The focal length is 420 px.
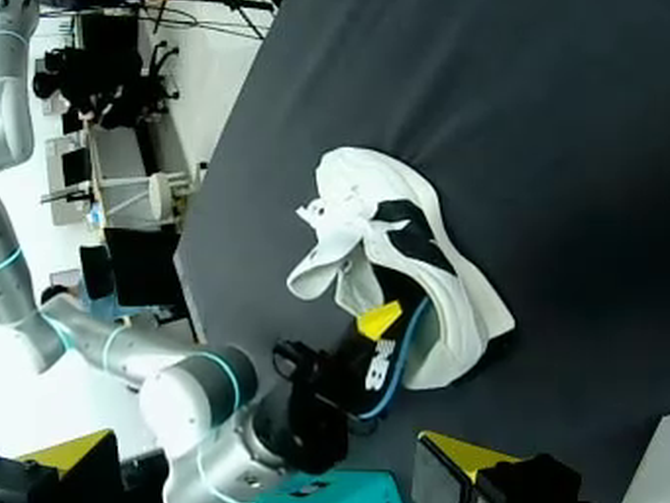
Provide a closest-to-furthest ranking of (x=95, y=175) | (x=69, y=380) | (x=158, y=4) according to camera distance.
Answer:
(x=158, y=4) → (x=69, y=380) → (x=95, y=175)

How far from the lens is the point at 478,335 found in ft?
1.16

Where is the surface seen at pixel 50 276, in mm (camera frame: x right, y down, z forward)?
(-2352, 171, 2865)

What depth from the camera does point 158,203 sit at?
2.58 metres

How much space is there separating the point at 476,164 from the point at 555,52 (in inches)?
5.30

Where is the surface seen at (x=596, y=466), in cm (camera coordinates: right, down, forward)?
(25.5, 18.9, 29.4)

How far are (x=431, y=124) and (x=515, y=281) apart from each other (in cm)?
17.6

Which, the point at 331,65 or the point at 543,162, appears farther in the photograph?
the point at 331,65

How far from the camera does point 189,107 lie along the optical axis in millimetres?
2994

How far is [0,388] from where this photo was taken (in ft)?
7.50

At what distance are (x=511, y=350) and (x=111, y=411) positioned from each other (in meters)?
3.19

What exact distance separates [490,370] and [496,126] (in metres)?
0.24

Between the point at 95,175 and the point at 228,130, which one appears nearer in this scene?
the point at 228,130

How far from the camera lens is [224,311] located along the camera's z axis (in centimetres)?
95.0

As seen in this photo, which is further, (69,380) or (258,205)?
(69,380)

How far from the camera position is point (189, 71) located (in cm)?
291.7

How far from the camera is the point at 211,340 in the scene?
1.07 m

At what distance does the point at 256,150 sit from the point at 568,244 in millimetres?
535

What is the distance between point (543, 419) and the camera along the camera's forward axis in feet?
1.13

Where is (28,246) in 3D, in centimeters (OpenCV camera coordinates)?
(-261.2, -9.1, 287.0)

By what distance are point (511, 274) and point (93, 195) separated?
350.0 centimetres

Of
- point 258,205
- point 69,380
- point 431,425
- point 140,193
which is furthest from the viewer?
point 140,193

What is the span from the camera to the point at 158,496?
77.90 inches
